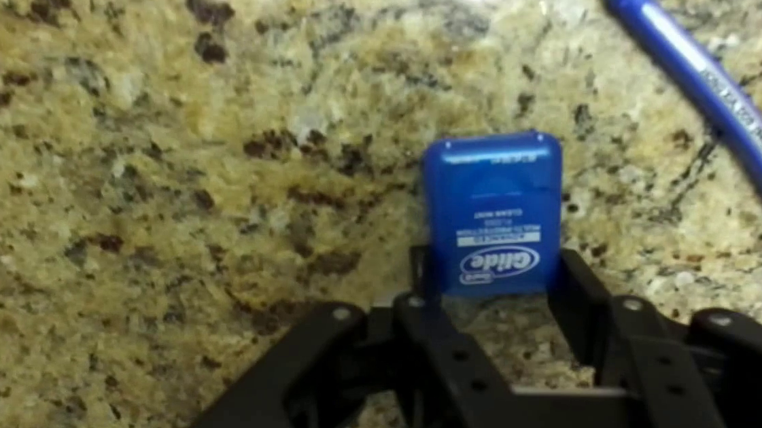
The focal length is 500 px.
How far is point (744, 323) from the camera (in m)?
0.118
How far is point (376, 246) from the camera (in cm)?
17.4
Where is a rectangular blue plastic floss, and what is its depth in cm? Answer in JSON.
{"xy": [494, 202], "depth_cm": 14.8}
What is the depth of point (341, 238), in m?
0.172
